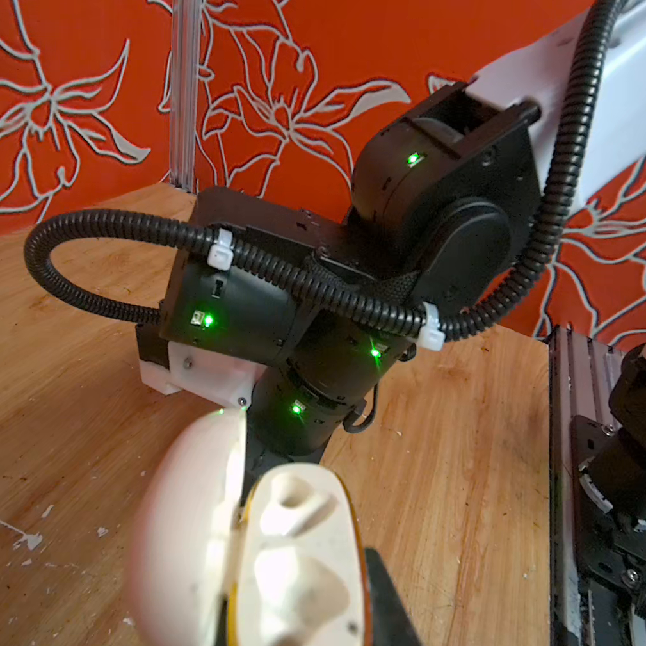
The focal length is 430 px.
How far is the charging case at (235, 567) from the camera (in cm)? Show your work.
Actual size ≈ 3.7 cm
Edge pixels: (127, 567), (365, 567)
Size in pixels = 365 - 127 = 238 px
Distance from the camera = focal length * actual size / size in pixels = 430 * 3.7 / 238 = 6.7 cm
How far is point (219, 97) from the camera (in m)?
0.783
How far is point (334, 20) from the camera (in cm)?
64.6
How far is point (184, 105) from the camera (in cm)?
80.3
